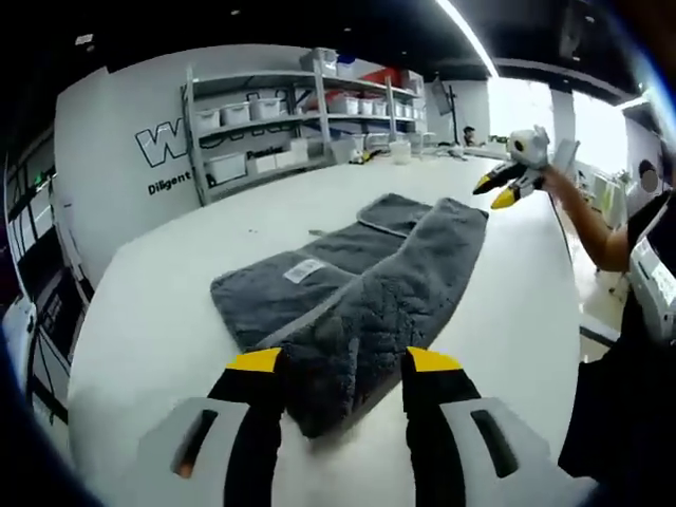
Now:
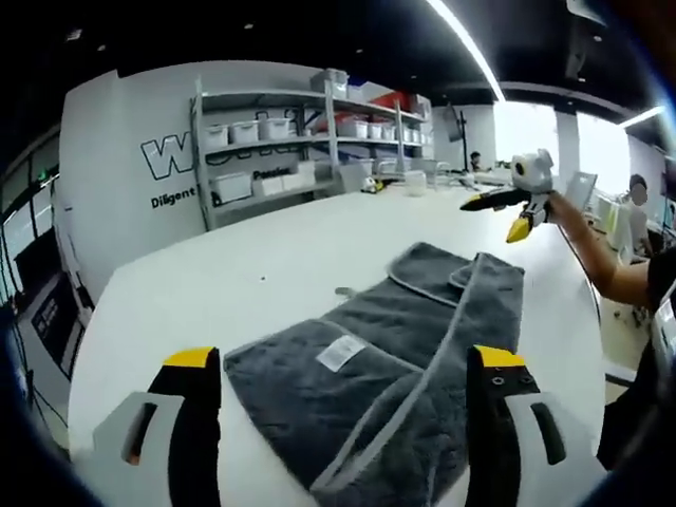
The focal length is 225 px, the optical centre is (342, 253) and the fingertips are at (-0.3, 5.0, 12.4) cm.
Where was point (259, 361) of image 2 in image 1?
[239, 281]
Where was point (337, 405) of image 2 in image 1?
[295, 305]
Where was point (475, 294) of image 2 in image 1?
[429, 223]
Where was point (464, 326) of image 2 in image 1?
[413, 245]
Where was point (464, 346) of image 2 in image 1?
[410, 261]
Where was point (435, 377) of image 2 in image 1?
[374, 273]
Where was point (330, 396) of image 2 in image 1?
[290, 299]
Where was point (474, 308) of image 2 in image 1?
[426, 233]
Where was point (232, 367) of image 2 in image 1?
[217, 287]
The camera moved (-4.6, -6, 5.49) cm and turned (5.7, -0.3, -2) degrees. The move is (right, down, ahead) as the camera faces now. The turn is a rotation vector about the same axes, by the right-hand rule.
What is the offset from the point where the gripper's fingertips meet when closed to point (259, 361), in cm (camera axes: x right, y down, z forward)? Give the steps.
Match in image 1: (239, 281)
Lens distortion: too large to triangulate
Depth ~ 21.7 cm
Right of the camera ~ -9.2 cm
Down from the camera ~ 12.0 cm
Offset = (right, down, depth) - fingertips = (-9.2, 12.0, 21.7) - (-0.3, 5.0, 12.4) = (-8.9, 7.0, 9.3) cm
Between the fingers? no
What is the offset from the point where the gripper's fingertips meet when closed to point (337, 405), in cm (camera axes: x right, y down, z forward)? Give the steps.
Match in image 1: (295, 305)
Lens distortion: too large to triangulate
Depth ~ 16.7 cm
Right of the camera ~ -0.5 cm
Down from the camera ~ 13.4 cm
Offset = (right, down, depth) - fingertips = (-0.5, 13.4, 16.7) - (-0.3, 5.0, 12.4) = (-0.2, 8.4, 4.3) cm
Between the fingers? no
